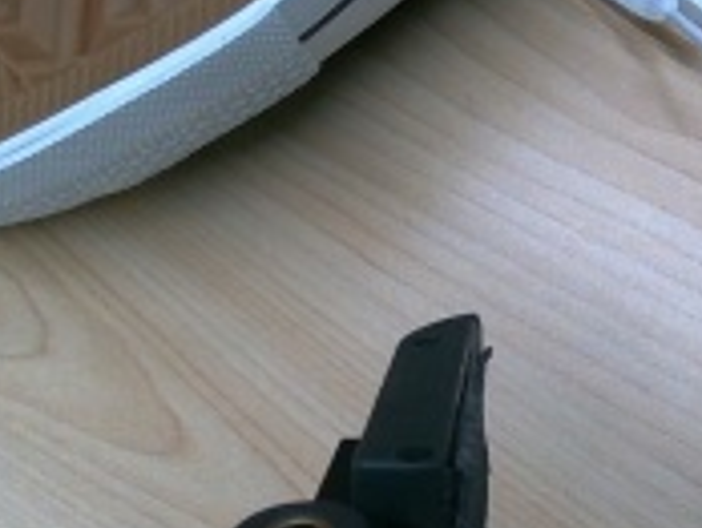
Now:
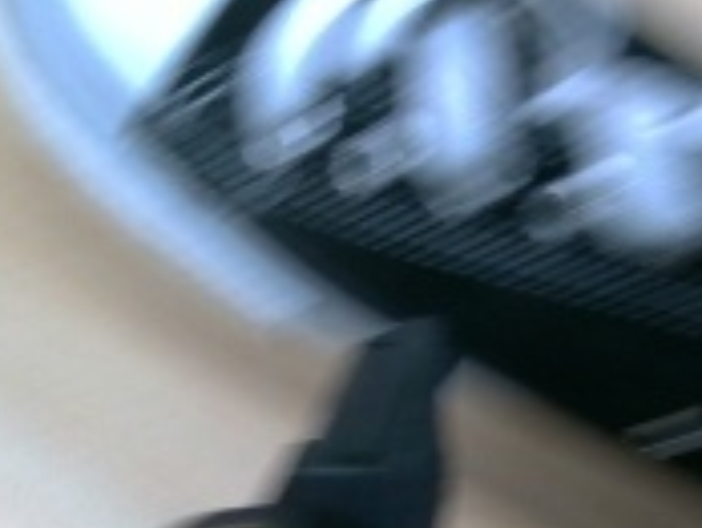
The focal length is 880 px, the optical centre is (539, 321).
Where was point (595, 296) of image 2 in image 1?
moved
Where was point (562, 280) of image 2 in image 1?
moved
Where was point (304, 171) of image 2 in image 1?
moved
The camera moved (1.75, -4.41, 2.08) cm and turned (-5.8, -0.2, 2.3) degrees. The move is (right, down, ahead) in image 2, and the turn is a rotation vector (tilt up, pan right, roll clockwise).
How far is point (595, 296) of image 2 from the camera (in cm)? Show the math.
Match in image 1: it moved, so can't triangulate
Estimated depth ≈ 14.7 cm
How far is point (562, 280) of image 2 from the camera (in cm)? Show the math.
Match in image 1: it moved, so can't triangulate
Estimated depth ≈ 14.9 cm
